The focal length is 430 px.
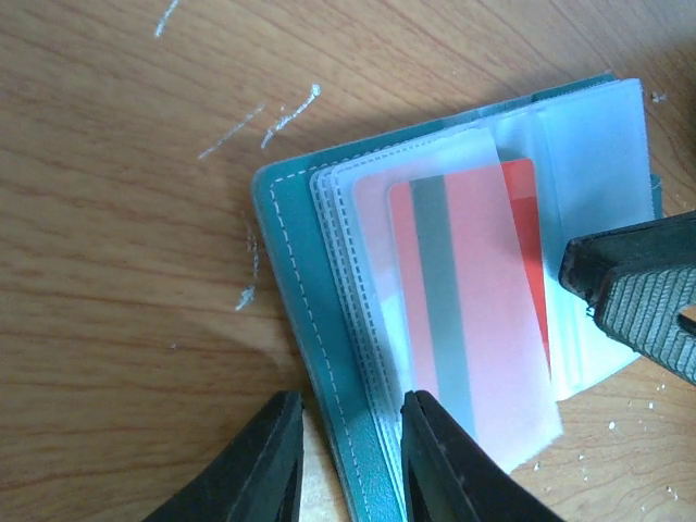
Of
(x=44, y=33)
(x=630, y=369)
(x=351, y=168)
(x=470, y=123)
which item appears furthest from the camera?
(x=630, y=369)

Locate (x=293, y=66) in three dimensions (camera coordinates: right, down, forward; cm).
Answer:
(-1.1, -4.3, 9.2)

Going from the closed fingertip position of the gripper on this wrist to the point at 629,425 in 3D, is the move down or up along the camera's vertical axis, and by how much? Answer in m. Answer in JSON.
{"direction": "down", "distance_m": 0.043}

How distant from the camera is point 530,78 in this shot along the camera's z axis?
0.14 meters

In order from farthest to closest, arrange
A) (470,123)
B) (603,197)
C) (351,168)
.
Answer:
1. (603,197)
2. (470,123)
3. (351,168)

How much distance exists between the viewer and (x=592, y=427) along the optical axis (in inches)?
7.07

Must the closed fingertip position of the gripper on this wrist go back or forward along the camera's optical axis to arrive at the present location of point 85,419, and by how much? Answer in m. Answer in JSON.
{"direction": "back", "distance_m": 0.020}

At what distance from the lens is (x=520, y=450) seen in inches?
4.89

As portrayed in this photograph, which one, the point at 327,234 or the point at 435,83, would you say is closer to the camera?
the point at 327,234

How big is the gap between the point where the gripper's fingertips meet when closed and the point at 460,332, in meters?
0.04

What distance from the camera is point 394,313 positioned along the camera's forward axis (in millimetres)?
96

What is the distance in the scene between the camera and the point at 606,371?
147 millimetres

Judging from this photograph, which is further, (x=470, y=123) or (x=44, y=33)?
(x=470, y=123)

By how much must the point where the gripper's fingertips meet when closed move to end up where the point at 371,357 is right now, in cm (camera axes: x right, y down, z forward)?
(0.5, -1.3, 0.1)

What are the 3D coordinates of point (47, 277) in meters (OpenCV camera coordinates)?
(-0.050, 0.003, 0.070)

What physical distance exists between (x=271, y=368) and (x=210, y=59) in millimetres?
65

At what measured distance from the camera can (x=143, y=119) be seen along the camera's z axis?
7.7cm

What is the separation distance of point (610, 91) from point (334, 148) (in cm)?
10.3

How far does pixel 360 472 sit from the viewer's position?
101 millimetres

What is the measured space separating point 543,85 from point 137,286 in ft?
0.46

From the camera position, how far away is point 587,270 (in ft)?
0.40

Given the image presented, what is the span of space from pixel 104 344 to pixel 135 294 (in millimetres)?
10

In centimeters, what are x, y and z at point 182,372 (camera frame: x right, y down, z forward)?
(-3.2, 2.2, 8.4)

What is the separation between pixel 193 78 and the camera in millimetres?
81

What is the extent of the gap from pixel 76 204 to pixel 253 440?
50mm

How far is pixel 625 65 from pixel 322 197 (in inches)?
6.43

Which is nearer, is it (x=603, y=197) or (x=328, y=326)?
(x=328, y=326)
